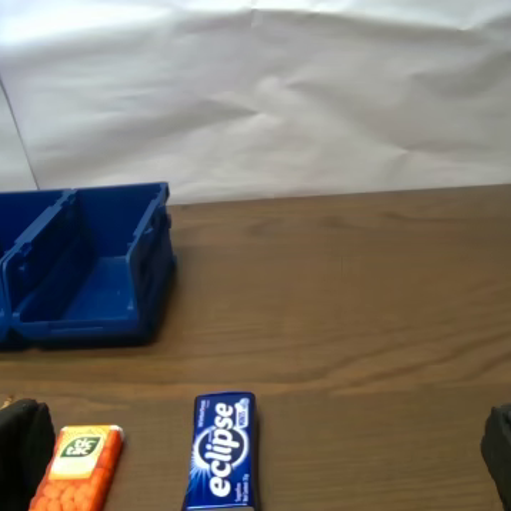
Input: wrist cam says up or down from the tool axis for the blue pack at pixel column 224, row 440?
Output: down
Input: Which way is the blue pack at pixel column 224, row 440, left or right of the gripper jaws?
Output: left
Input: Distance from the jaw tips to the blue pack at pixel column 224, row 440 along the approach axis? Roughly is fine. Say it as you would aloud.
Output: one hundred eleven millimetres
